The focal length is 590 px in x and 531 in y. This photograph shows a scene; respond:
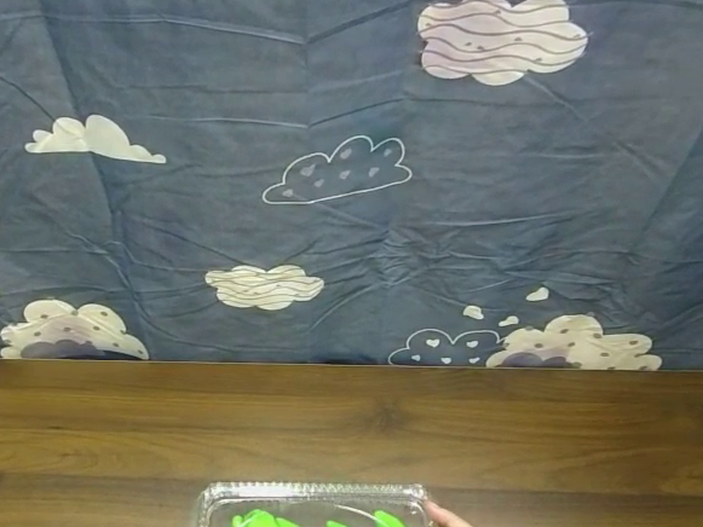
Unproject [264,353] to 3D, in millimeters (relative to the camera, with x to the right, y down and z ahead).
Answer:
(-106, 121, 695)

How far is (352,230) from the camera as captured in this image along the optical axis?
59.0 centimetres

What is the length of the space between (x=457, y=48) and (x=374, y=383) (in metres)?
0.398

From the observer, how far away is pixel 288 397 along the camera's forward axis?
0.665 metres

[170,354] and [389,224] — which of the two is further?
[170,354]

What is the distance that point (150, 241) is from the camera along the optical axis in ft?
1.887

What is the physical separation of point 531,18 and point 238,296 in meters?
0.372

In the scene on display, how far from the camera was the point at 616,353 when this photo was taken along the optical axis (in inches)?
27.54

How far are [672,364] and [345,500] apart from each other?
17.60 inches

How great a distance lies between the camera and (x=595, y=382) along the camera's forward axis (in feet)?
2.325

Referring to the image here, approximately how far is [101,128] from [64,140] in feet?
0.149

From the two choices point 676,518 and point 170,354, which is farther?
point 170,354

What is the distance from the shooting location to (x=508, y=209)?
1.887ft

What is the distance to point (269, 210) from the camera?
1.793 ft

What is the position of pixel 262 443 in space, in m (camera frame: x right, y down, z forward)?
(-0.097, 0.220, 0.618)

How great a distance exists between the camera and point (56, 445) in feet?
1.961

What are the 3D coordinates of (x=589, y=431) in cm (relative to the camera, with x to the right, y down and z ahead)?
(25.4, 20.3, 65.3)

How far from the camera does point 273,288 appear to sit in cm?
61.5

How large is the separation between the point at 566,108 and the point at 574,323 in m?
0.280

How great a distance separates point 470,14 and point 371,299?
323mm
